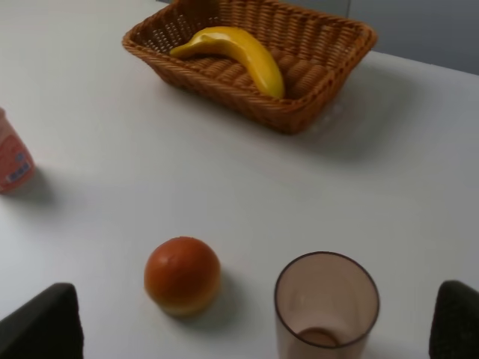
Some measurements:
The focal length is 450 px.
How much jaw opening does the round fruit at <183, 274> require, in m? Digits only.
0.064

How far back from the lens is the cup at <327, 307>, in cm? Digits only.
35.7

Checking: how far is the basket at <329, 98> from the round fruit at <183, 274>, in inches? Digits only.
11.8

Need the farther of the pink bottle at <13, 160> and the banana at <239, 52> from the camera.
banana

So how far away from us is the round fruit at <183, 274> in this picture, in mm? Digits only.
368

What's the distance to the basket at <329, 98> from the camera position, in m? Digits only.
0.552

